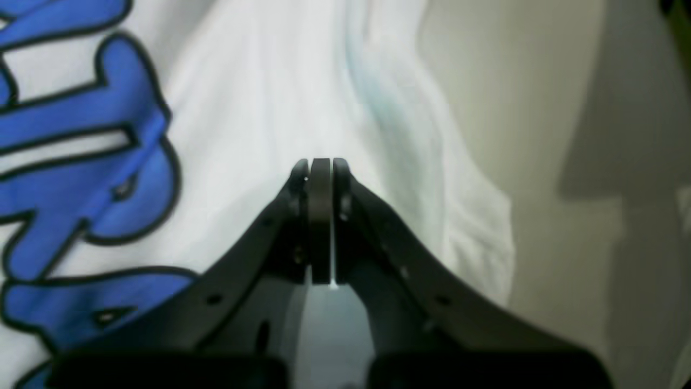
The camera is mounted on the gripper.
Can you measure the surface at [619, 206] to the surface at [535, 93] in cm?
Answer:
8.8
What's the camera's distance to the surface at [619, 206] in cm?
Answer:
17.7
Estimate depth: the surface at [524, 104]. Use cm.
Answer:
16.3
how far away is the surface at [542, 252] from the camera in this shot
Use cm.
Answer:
16.3
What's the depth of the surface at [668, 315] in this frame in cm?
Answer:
18.5
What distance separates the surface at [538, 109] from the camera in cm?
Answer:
16.5
